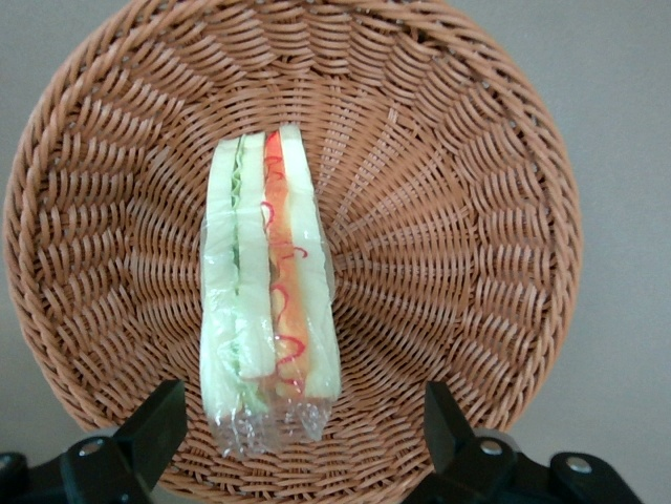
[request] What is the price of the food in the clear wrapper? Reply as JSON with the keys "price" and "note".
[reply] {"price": null, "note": "The price can't be told from the photo."}
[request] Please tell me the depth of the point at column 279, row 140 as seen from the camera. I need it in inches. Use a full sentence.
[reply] As far as I can tell, the point at column 279, row 140 is 8.5 in from the camera.
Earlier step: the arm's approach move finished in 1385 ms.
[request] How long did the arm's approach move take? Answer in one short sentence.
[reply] The approach move took 1385 ms.
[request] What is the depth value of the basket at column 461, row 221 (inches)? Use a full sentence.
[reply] From the viewpoint of this photo, the basket at column 461, row 221 is 9.6 in away.
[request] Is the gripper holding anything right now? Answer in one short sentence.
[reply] No, the gripper's jaws are open and there is nothing between them.
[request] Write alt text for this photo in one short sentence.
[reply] A plastic-wrapped sandwich lies in a round brown wicker basket, with two black gripper jaws at the bottom edge.
